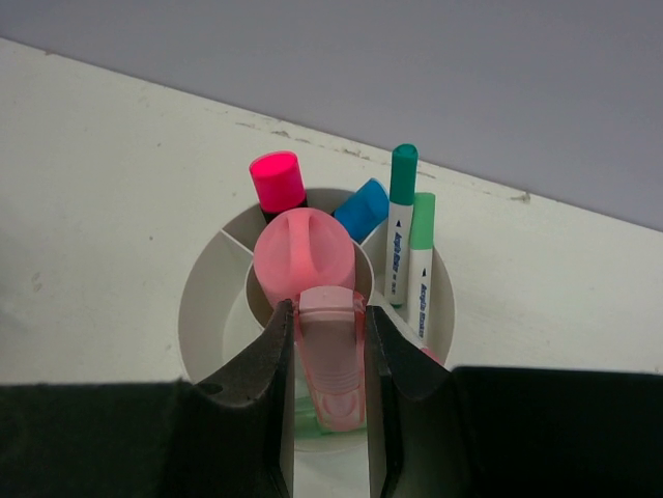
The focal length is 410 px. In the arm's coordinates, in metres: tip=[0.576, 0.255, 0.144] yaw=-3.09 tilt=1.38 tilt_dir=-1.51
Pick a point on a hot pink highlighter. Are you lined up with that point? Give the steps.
Hot pink highlighter: pixel (277, 183)
Where the gripper would land, going straight down: (331, 316)
Offset right in the image ≈ -0.030 m
Offset up in the image ≈ 0.086 m
Image right, in the arm's axes = (cos(yaw), sin(yaw)) = (cos(-3.09), sin(-3.09)) = (-0.999, -0.052)
Image up, in the arm's axes = (-sin(yaw), cos(yaw)) = (0.052, -0.999)
Move = offset right × image right + offset up × image up = -0.030 × (-0.999, -0.052) + 0.086 × (0.052, -0.999) = (0.034, -0.084) m
Target = tip + move = (0.576, 0.255) + (0.034, -0.084) = (0.610, 0.171) m
Length of the move = √(0.034² + (-0.084)²) = 0.091 m
Lined up (within 0.02 m)? 0.091 ≥ 0.02, so no
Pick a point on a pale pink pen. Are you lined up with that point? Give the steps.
Pale pink pen: pixel (333, 374)
Where the gripper would land, going straight down: (331, 316)
Offset right in the image ≈ 0.000 m
Offset up in the image ≈ -0.017 m
Image right, in the arm's axes = (cos(yaw), sin(yaw)) = (cos(-3.09), sin(-3.09)) = (-0.999, -0.052)
Image up, in the arm's axes = (-sin(yaw), cos(yaw)) = (0.052, -0.999)
Move = offset right × image right + offset up × image up = 0.000 × (-0.999, -0.052) + (-0.017) × (0.052, -0.999) = (-0.001, 0.017) m
Target = tip + move = (0.576, 0.255) + (-0.001, 0.017) = (0.575, 0.272) m
Length of the move = √((-0.001)² + 0.017²) = 0.017 m
Lined up (within 0.02 m)? 0.017 < 0.02, so yes
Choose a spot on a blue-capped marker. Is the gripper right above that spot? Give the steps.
Blue-capped marker: pixel (362, 210)
Where the gripper would land, going straight down: (331, 316)
Offset right in the image ≈ 0.014 m
Offset up in the image ≈ 0.083 m
Image right, in the arm's axes = (cos(yaw), sin(yaw)) = (cos(-3.09), sin(-3.09)) = (-0.999, -0.052)
Image up, in the arm's axes = (-sin(yaw), cos(yaw)) = (0.052, -0.999)
Move = offset right × image right + offset up × image up = 0.014 × (-0.999, -0.052) + 0.083 × (0.052, -0.999) = (-0.010, -0.084) m
Target = tip + move = (0.576, 0.255) + (-0.010, -0.084) = (0.566, 0.171) m
Length of the move = √((-0.010)² + (-0.084)²) = 0.085 m
Lined up (within 0.02 m)? 0.085 ≥ 0.02, so no
